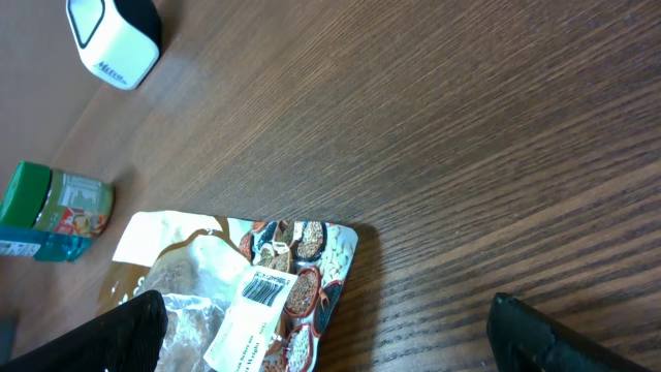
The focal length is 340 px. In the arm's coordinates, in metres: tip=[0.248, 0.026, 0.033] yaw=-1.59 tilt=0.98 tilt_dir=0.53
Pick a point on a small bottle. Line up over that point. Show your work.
Small bottle: at (58, 202)
Going straight down, the gripper lands at: (402, 309)
Error right in the image ≈ -0.340 m
Error up in the image ≈ 0.097 m
Image right, in the arm's axes = (cos(yaw), sin(yaw)) = (cos(-1.59), sin(-1.59)) = (-0.019, -1.000)
Image up, in the arm's axes = (-sin(yaw), cos(yaw)) = (1.000, -0.019)
Move = error right · image right + error up · image up = -0.340 · (-0.019, -1.000) + 0.097 · (1.000, -0.019) = (0.103, 0.338) m
Goal = tip + move = (0.248, 0.026) + (0.103, 0.338) = (0.351, 0.364) m
Length of the move = √(0.103² + 0.338²) = 0.353 m
Lined up before moving (within 0.02 m)? 0.353 ≥ 0.02, so no
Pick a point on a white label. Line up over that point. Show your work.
White label: at (238, 349)
Going straight down, the gripper lands at: (402, 309)
Error right in the image ≈ -0.066 m
Error up in the image ≈ -0.016 m
Image right, in the arm's axes = (cos(yaw), sin(yaw)) = (cos(-1.59), sin(-1.59)) = (-0.019, -1.000)
Image up, in the arm's axes = (-sin(yaw), cos(yaw)) = (1.000, -0.019)
Move = error right · image right + error up · image up = -0.066 · (-0.019, -1.000) + (-0.016) · (1.000, -0.019) = (-0.015, 0.066) m
Goal = tip + move = (0.248, 0.026) + (-0.015, 0.066) = (0.233, 0.092) m
Length of the move = √((-0.015)² + 0.066²) = 0.068 m
Lined up before moving (within 0.02 m)? 0.068 ≥ 0.02, so no
